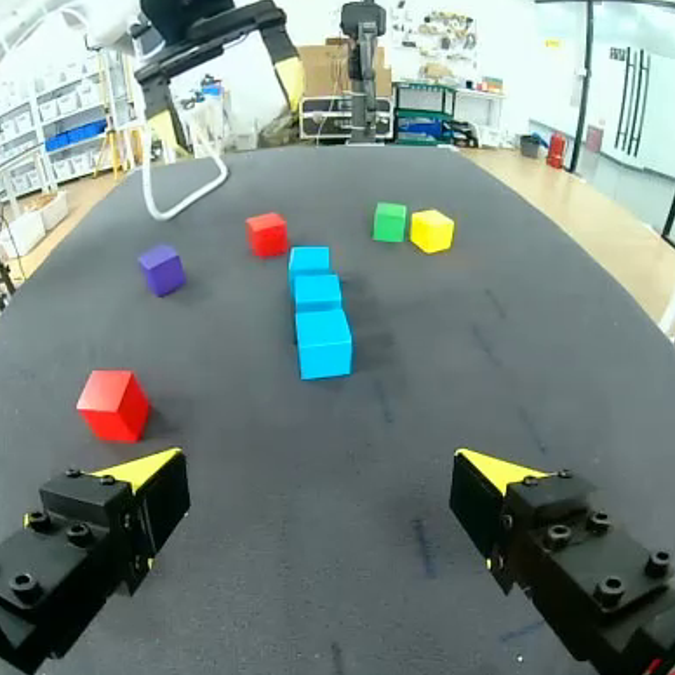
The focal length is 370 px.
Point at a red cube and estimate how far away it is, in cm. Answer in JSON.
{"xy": [115, 407], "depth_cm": 16.7}
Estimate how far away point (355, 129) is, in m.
2.410
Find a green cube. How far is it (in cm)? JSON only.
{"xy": [388, 227], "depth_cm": 35.0}
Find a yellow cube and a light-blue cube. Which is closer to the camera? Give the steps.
Yellow cube: at (432, 230), depth ≈ 32.9 cm
Light-blue cube: at (324, 334), depth ≈ 21.3 cm
Comparison: 21.3 < 32.9
Closer to the camera: light-blue cube
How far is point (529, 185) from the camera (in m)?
2.795
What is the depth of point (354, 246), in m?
0.352
